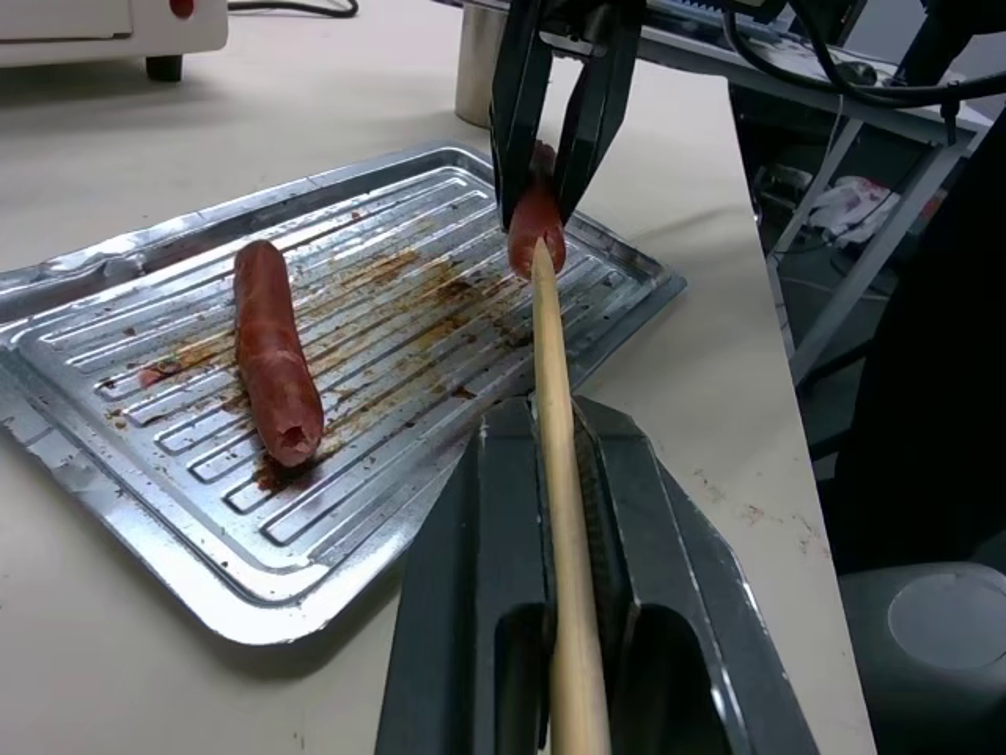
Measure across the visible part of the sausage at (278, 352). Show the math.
Real span: about 1.7 cm
Opposite edges: (237, 363), (301, 346)
Apparent span = sqrt((301 - 237)^2 + (363 - 346)^2) = 66 px
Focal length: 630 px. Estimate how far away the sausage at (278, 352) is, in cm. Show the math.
Depth = focal length * real span / apparent span = 630 * 1.7 / 66 = 16.2 cm
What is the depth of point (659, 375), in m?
0.230
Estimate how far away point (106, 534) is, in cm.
14.0
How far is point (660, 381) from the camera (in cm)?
22.8
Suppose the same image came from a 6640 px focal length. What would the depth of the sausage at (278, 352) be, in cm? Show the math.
Depth = focal length * real span / apparent span = 6640 * 1.7 / 66 = 171.0 cm
